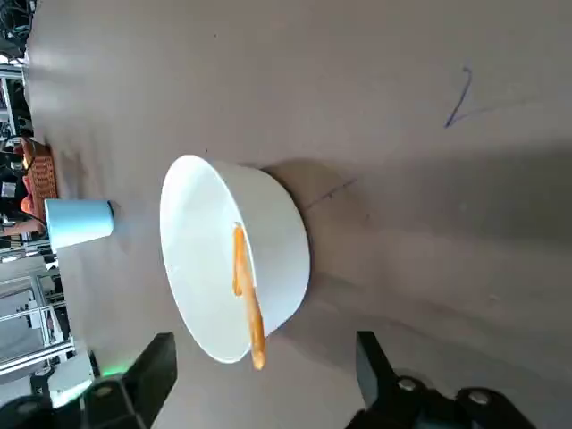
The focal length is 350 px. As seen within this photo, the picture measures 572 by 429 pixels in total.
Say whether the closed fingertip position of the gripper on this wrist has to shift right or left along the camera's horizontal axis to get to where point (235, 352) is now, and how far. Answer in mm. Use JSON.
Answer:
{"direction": "left", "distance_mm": 19}

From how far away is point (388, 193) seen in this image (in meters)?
0.148

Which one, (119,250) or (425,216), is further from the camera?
(119,250)

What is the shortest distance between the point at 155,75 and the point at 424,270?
30.0cm

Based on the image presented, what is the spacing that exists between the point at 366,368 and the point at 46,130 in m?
1.257

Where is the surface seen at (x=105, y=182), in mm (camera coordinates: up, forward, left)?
(53, 553, 293)

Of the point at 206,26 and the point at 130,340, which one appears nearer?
the point at 206,26

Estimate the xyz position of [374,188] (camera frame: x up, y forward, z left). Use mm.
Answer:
(12, 153, -39)

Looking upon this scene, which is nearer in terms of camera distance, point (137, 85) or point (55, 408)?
point (55, 408)

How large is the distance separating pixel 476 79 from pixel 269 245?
0.104 metres

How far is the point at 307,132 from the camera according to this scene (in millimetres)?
180

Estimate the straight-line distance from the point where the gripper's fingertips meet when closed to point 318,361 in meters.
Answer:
0.060

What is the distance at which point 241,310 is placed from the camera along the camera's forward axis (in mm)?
223

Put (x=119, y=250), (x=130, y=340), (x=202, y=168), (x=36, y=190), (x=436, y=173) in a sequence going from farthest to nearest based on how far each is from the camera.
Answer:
(x=36, y=190) > (x=130, y=340) > (x=119, y=250) > (x=202, y=168) > (x=436, y=173)

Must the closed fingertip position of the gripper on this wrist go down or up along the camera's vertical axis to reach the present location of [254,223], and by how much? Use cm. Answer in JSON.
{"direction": "up", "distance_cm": 5.1}

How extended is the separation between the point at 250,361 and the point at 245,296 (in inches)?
5.42

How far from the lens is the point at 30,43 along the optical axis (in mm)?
1036

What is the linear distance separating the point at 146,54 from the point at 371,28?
27.2 cm

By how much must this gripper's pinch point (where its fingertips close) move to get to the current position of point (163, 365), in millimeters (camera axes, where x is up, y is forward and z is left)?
(-1, -28, 38)

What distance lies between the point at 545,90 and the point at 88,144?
669mm

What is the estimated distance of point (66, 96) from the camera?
70.8cm

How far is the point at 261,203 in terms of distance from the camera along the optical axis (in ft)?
0.558

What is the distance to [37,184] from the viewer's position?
1.060 meters

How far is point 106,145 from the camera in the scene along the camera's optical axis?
507mm

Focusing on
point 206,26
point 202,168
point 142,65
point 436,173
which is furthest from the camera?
point 142,65

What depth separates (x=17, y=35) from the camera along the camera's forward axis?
42.35 inches

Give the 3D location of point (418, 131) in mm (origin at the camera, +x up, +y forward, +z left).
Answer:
(33, 134, -51)
